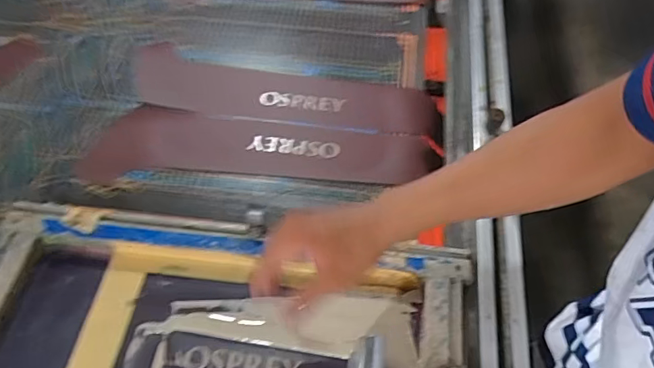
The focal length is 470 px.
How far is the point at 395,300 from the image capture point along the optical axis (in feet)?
1.748

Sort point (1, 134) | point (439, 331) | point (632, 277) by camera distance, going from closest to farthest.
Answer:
point (632, 277) < point (439, 331) < point (1, 134)

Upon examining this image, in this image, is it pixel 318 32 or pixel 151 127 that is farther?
pixel 318 32

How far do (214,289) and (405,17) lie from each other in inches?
20.93

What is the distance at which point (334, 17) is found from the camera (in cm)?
80.4

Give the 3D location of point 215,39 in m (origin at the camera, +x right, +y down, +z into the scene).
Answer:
(-0.178, -0.232, 0.784)

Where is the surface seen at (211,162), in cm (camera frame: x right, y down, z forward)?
(-15.4, -2.8, 64.6)

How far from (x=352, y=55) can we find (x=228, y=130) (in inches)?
9.10

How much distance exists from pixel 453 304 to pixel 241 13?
23.11 inches

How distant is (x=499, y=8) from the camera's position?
75.5cm

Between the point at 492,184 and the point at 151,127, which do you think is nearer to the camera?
the point at 492,184

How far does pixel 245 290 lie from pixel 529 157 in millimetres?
339

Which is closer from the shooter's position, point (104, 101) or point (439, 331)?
point (439, 331)

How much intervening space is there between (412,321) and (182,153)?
37.4 cm

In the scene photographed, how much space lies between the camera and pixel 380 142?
65.8 centimetres

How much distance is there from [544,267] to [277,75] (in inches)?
36.68

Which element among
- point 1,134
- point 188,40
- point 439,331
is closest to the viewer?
point 439,331

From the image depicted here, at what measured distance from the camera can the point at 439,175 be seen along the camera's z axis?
1.364ft

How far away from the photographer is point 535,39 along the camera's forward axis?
1919 millimetres

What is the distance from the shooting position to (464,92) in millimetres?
699

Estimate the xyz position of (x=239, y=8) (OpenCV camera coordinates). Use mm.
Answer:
(-145, -295, 820)

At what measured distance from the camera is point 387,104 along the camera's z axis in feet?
2.270

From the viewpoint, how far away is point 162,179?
635 mm
